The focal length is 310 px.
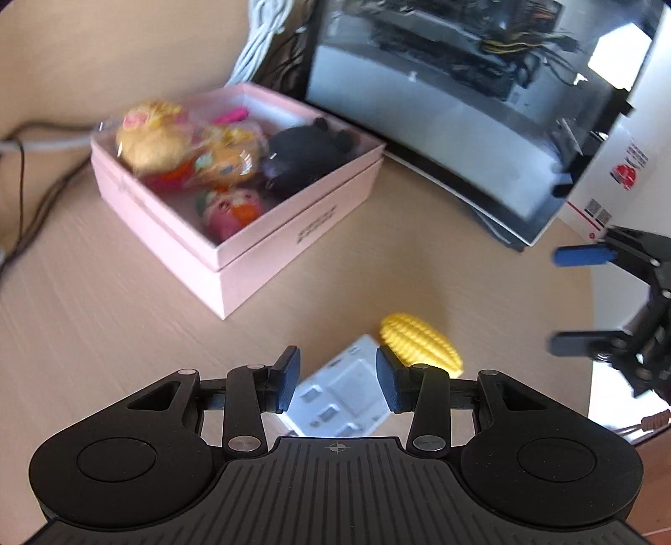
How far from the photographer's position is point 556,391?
22.3 cm

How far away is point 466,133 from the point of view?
0.299 metres

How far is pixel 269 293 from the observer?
0.226m

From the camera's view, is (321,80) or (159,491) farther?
(321,80)

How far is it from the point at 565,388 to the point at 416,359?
177 millimetres

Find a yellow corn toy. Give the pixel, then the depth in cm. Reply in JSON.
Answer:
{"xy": [422, 342], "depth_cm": 19.3}

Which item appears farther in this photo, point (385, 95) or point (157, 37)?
point (385, 95)

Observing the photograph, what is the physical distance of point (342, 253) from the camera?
0.877 ft

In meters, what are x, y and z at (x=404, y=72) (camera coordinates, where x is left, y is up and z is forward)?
(-0.078, 0.236, 0.297)

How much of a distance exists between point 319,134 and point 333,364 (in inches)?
7.44

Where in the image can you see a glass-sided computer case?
(453, 105)

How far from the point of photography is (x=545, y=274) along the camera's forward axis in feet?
1.074

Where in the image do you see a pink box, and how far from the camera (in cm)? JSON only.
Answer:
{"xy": [269, 252], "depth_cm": 20.8}

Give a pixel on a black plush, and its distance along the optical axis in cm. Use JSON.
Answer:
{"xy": [308, 157], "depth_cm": 24.0}

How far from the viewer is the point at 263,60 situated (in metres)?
0.328

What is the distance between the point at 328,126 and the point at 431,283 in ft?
0.587

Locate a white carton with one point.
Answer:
[625,168]

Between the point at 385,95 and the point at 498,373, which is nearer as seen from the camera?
the point at 498,373

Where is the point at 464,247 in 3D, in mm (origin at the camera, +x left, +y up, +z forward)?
(-136, 34, 314)

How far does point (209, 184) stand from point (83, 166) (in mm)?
186

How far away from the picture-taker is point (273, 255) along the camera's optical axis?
216 millimetres

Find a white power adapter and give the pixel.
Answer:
(342,394)

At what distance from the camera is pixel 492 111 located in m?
0.279
